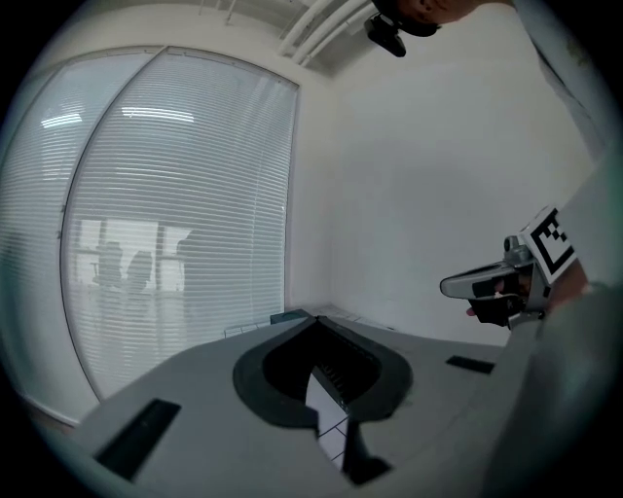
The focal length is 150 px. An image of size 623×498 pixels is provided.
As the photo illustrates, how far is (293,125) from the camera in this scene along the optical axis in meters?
0.741

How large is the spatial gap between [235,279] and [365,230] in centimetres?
63.1

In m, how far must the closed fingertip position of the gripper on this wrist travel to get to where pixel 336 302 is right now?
0.757

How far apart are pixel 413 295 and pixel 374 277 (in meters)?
0.186

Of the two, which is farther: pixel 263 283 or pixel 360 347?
pixel 263 283

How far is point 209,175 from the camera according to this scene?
50.4 centimetres

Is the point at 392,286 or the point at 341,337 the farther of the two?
the point at 392,286

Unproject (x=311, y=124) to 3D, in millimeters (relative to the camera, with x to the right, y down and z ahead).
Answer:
(-14, -839, 816)

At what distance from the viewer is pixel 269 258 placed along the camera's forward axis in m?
0.655

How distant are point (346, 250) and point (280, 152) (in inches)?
25.21

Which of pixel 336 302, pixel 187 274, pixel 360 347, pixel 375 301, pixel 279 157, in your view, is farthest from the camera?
pixel 336 302

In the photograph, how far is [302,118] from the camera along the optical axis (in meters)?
0.779

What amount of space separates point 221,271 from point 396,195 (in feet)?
2.610

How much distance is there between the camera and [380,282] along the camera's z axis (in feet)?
1.986

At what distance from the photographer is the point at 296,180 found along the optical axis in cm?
74.4

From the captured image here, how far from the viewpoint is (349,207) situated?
77.1 centimetres

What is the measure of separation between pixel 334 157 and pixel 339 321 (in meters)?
1.048

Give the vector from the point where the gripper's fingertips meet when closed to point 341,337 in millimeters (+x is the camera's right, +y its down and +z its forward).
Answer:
(9, -1, -31)

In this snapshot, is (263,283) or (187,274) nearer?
(187,274)

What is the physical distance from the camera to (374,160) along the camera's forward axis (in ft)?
2.121

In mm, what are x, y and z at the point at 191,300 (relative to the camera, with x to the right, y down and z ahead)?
(-470, 201, 453)

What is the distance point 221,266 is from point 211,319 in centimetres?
22.6

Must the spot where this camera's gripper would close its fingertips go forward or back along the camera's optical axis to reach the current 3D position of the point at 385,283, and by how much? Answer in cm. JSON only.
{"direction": "forward", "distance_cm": 47.3}

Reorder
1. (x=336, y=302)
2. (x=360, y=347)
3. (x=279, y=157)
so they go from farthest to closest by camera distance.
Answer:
(x=336, y=302), (x=279, y=157), (x=360, y=347)

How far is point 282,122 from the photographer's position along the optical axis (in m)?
0.702

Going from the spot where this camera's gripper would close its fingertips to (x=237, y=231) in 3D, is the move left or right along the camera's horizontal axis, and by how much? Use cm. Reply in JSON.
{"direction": "left", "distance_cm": 32.9}

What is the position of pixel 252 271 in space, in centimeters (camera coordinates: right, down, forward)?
(-26.4, 10.4, 61.0)
